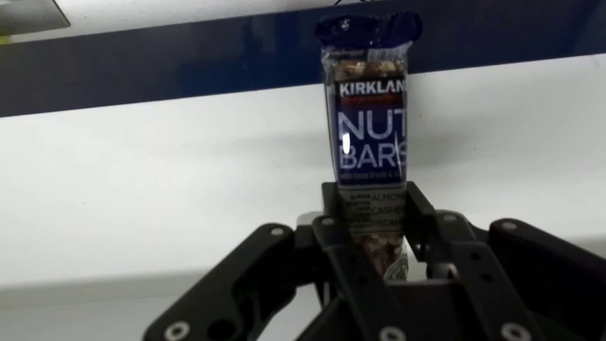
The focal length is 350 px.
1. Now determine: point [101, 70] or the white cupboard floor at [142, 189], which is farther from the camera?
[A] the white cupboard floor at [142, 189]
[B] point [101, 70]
A
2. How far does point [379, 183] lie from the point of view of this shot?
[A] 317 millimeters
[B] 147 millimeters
B
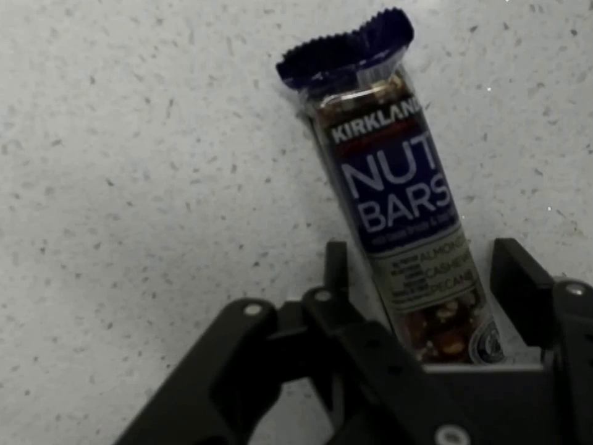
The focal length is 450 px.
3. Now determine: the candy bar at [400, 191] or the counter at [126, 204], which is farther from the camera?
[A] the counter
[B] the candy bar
A
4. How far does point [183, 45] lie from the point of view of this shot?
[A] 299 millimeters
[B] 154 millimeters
B
